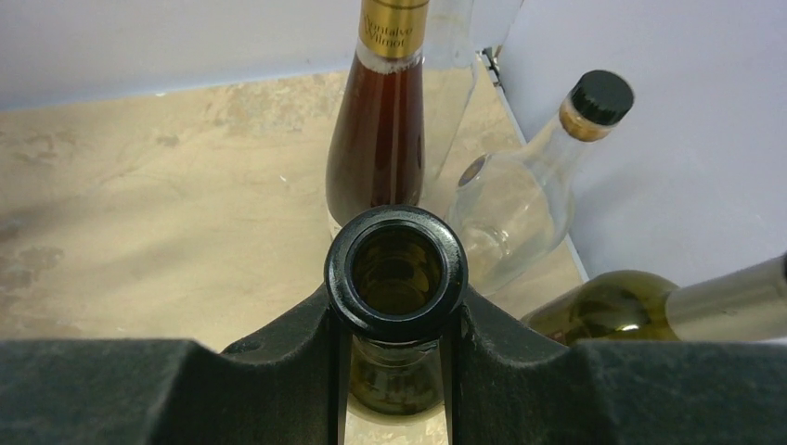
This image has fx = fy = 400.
Tapping the dark bottle at x=394, y=263 on its left side as the camera sees it: will that move the dark bottle at x=394, y=263 away from the black cap at x=602, y=95? Answer: no
Say the black cap at x=602, y=95 is blown rightward. Does it drift toward the middle or the edge of the image? Answer: the edge
If an ultrasonic sensor beside the lens pinged both, which echo would return first: the dark bottle at x=394, y=263 or the black cap at x=602, y=95? Answer: the dark bottle
